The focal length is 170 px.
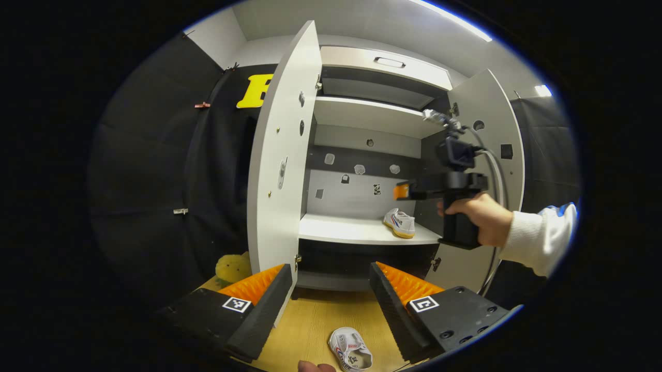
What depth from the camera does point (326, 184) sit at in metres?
0.699

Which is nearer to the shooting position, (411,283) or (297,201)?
(411,283)

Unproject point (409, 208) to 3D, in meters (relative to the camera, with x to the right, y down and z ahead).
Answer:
(0.361, 0.109, 0.689)

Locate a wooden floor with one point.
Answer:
(315, 323)

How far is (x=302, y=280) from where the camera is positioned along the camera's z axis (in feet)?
1.440

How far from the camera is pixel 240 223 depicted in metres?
0.800

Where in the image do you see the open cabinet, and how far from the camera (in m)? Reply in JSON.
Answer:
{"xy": [382, 116], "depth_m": 0.497}

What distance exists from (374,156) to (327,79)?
0.414m

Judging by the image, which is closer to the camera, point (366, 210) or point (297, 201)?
point (297, 201)

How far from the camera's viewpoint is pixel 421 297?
2.80 inches

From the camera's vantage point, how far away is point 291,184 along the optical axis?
0.325 metres

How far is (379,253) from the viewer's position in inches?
26.83

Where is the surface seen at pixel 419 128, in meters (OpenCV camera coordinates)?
(0.341, -0.259, 0.535)

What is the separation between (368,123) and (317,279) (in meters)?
0.663

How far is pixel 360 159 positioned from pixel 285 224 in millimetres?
489

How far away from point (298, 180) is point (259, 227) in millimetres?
201

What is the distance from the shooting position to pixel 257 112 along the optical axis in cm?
78.8

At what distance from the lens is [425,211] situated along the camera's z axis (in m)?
0.580

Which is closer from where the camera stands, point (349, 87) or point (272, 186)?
point (272, 186)
